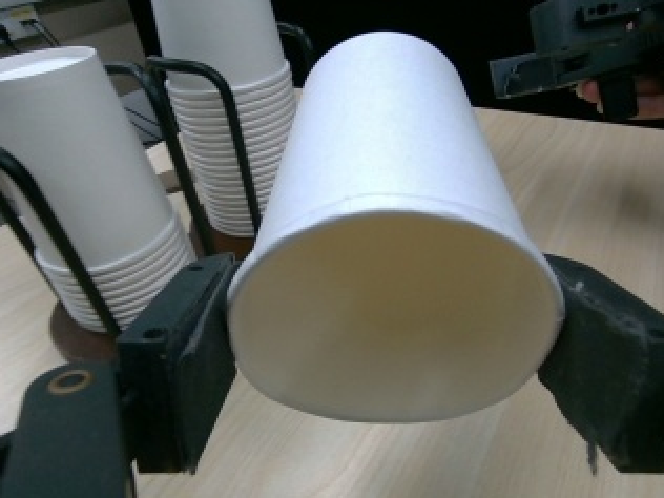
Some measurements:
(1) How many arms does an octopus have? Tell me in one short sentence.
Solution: An octopus has eight arms.
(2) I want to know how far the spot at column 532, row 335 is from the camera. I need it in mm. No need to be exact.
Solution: 78 mm.
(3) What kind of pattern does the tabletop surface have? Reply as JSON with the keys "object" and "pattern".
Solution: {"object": "tabletop", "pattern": "wood grain"}
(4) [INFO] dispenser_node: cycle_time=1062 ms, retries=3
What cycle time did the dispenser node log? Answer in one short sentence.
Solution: The logged cycle time was 1062 ms.
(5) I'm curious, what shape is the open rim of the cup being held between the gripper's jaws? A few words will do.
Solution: Rounded, slightly squashed oval
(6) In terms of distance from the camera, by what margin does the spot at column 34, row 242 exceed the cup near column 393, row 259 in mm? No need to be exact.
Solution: 162 mm.
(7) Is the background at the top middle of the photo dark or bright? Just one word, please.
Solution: Dark
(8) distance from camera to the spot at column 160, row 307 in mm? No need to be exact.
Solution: 74 mm.
